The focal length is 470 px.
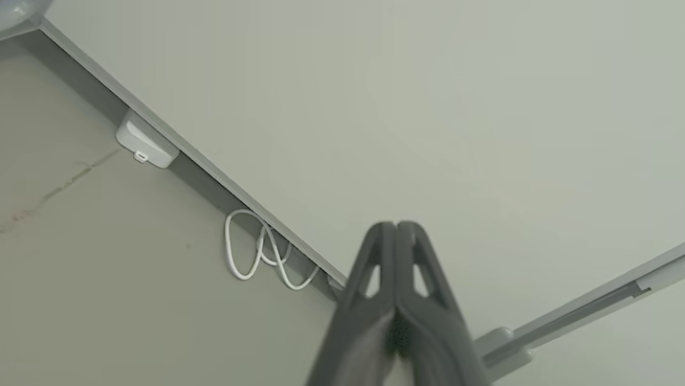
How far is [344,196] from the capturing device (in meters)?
0.819

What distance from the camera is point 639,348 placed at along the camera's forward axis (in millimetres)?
890

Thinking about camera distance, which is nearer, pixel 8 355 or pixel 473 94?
pixel 8 355

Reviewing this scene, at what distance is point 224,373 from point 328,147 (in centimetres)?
37.5

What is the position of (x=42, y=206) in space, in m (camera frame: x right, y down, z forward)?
(-0.388, 0.018, 0.658)

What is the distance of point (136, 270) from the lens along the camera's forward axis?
0.700 m

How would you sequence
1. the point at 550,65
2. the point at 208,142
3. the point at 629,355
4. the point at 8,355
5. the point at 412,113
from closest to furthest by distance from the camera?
the point at 8,355
the point at 550,65
the point at 412,113
the point at 208,142
the point at 629,355

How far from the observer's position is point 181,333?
2.260 ft

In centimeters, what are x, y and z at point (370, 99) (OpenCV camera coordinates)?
(4.6, -14.4, 72.0)

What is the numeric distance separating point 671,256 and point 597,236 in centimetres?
14.8

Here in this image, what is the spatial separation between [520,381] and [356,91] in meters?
0.746

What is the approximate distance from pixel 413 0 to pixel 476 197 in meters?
0.333

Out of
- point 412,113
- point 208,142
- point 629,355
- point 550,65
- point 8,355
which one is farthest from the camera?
point 629,355

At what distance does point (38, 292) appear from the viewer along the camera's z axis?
591 mm

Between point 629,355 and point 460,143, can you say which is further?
point 629,355

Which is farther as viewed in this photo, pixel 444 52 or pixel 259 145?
pixel 259 145

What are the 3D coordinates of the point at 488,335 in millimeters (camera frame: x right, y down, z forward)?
(305, 298, 935)

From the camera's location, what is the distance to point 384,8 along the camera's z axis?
2.135 ft

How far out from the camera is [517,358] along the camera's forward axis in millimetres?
953

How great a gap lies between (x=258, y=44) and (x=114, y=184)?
310mm

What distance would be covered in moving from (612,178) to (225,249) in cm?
66.9

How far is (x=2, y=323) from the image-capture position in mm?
544

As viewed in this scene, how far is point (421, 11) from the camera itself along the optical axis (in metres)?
0.644
